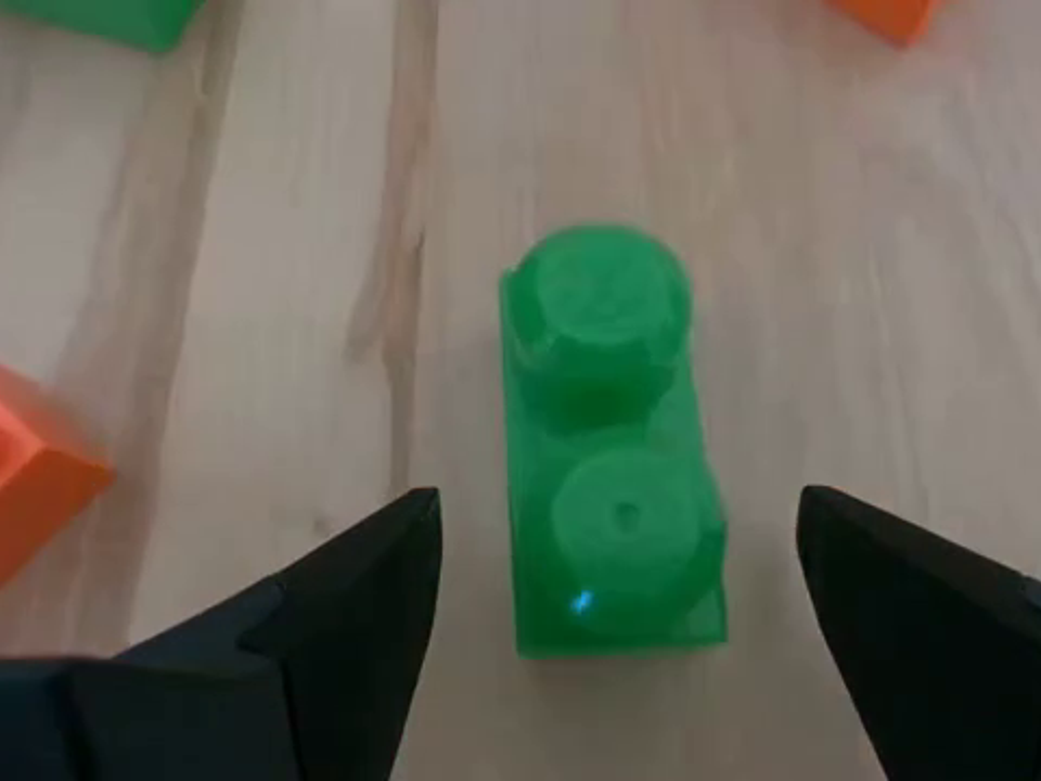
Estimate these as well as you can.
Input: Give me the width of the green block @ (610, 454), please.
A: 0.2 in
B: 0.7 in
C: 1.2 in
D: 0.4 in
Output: C
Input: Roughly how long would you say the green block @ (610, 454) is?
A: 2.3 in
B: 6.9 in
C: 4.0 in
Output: A
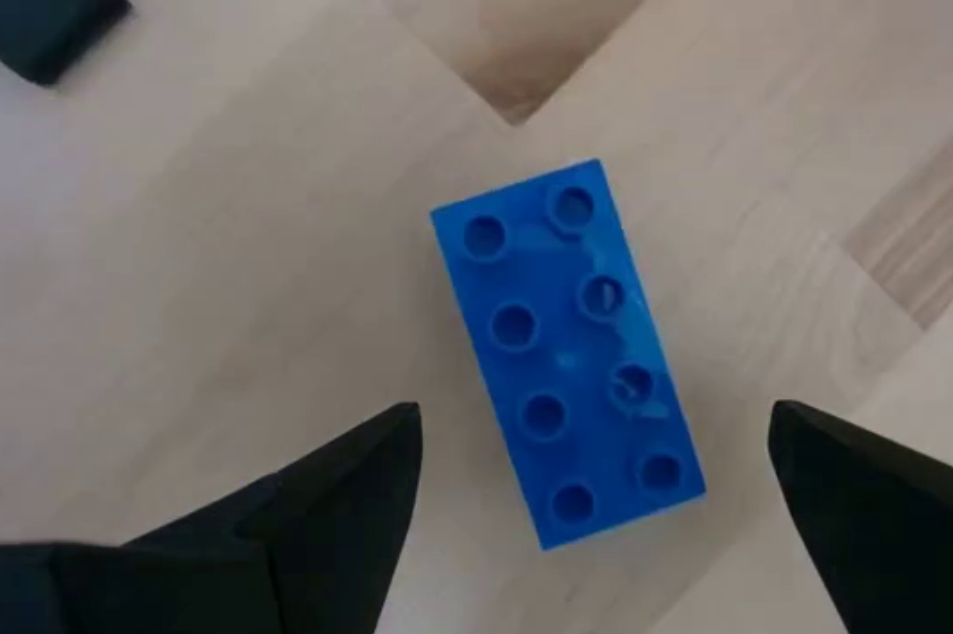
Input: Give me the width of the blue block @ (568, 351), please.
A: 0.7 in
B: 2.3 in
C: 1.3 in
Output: C
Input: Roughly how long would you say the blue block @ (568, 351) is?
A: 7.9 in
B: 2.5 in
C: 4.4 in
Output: B
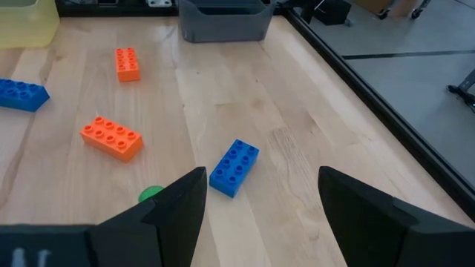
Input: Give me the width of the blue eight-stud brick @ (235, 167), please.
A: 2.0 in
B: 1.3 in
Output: B
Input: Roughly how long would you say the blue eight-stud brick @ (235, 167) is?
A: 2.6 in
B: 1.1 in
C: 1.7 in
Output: A
